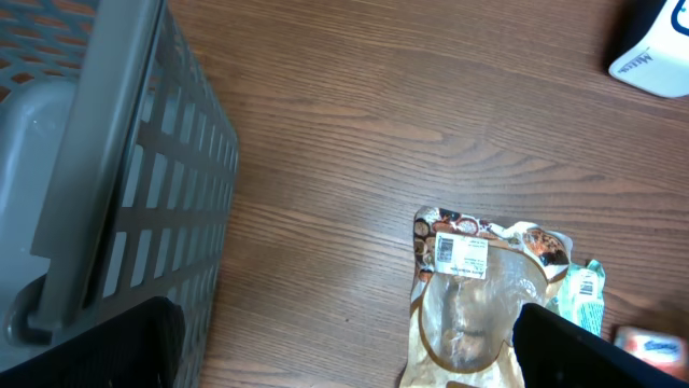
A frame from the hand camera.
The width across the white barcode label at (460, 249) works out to 47mm.
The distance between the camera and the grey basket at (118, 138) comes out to 106mm.
